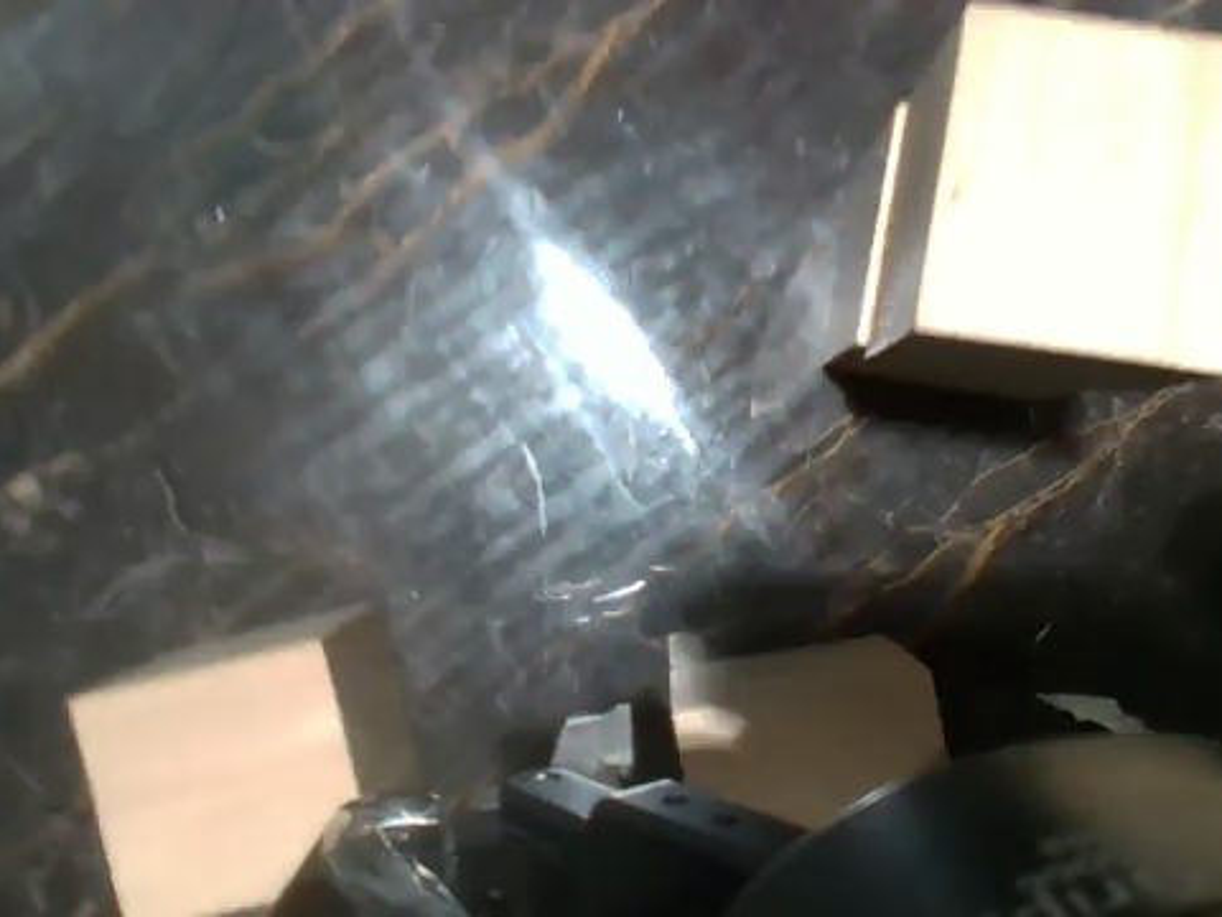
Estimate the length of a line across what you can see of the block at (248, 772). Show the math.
Physical size ≈ 6.1 cm
Edges: (94, 812), (410, 731)
Size in pixels = sqrt((410 - 94)^2 + (812 - 731)^2) = 326 px
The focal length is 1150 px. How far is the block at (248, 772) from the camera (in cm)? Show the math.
Depth = focal length * physical size / size in pixels = 1150 * 6.1 / 326 = 21.5 cm
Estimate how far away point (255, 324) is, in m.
0.254
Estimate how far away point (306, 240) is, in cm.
25.4
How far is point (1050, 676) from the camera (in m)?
0.253
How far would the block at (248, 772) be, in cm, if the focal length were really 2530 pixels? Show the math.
Depth = focal length * physical size / size in pixels = 2530 * 6.1 / 326 = 47.3 cm
